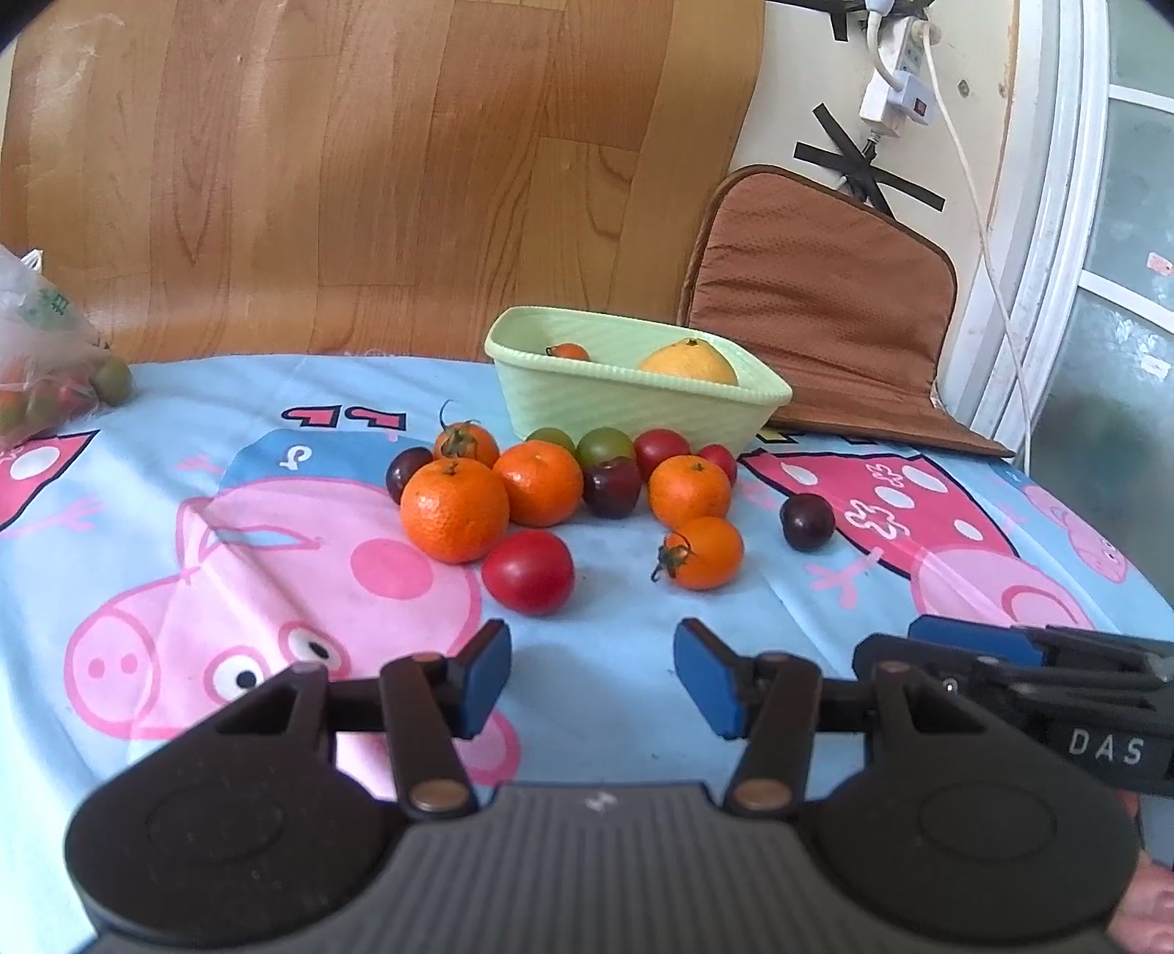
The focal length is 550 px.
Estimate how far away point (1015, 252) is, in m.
0.520
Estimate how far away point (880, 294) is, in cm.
53.8
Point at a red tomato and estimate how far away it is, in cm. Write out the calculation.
Pixel: (527, 571)
Edges: (501, 542), (563, 604)
Size in the image = √((563 - 501)² + (604 - 542)²) = 88 px
True size ≈ 2.9 cm
Depth = focal length × true size / size in the image = 550 × 2.9 / 88 = 18.1 cm
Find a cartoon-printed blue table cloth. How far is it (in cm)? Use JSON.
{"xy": [210, 534], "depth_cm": 17.7}
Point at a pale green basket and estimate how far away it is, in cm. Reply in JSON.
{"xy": [548, 392], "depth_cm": 27.9}
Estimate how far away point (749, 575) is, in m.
0.230
